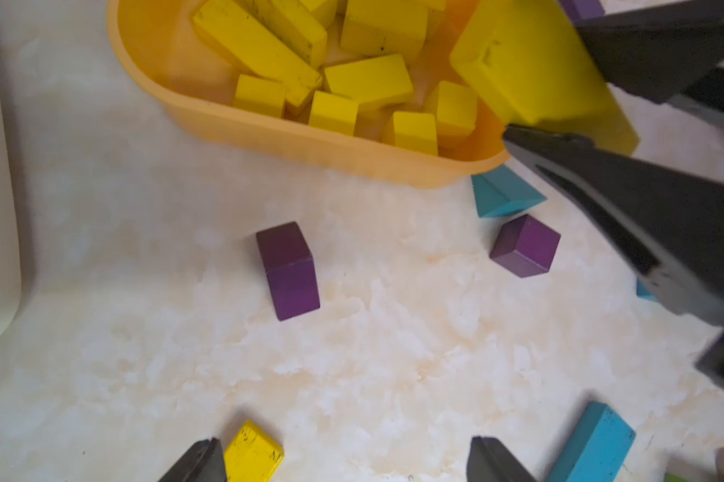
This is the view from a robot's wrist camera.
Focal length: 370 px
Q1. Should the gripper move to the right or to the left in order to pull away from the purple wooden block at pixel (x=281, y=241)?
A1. right

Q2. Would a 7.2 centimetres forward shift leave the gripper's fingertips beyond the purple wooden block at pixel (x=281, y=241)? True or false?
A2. false

